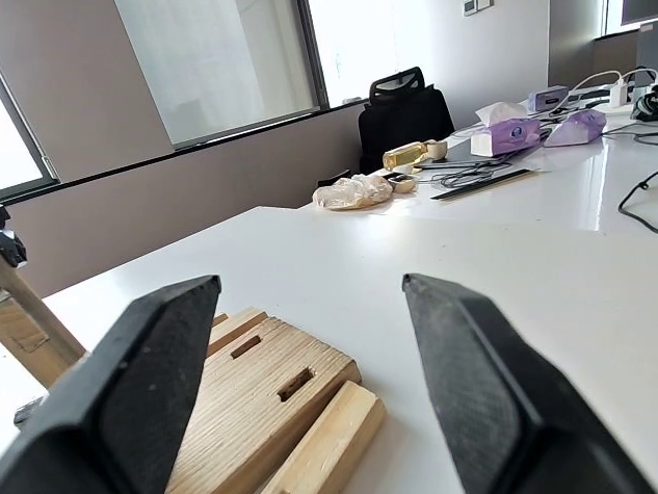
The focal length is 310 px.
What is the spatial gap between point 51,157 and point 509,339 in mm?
1594

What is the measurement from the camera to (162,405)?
6.8 cm

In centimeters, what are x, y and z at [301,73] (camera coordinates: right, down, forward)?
(-16.0, -102.1, 192.4)

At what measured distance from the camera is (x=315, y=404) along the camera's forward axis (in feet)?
0.79

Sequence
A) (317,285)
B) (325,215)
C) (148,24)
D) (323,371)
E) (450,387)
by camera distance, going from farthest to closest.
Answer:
(148,24) → (325,215) → (317,285) → (323,371) → (450,387)

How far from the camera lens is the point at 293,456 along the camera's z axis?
0.663 ft

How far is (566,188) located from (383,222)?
1.016 ft

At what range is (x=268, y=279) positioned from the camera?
0.51 m

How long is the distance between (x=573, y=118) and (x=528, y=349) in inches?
37.42

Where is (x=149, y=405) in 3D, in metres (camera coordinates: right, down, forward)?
(-0.038, 0.033, 0.064)

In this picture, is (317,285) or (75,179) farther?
(75,179)

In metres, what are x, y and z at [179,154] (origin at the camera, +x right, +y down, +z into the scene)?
(-0.674, -0.415, 1.434)

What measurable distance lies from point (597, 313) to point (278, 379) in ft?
0.96

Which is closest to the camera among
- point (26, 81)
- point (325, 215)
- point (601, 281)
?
point (601, 281)

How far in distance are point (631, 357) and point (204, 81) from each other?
1.82 meters

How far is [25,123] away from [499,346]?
161.7 centimetres

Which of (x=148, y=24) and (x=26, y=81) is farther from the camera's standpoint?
(x=148, y=24)

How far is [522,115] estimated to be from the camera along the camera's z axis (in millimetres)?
786

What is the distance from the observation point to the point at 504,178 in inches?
26.20

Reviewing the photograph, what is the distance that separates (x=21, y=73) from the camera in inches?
43.00

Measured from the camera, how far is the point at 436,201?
2.165 ft

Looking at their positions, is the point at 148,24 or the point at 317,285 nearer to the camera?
the point at 317,285

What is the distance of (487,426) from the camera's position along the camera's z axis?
0.06m
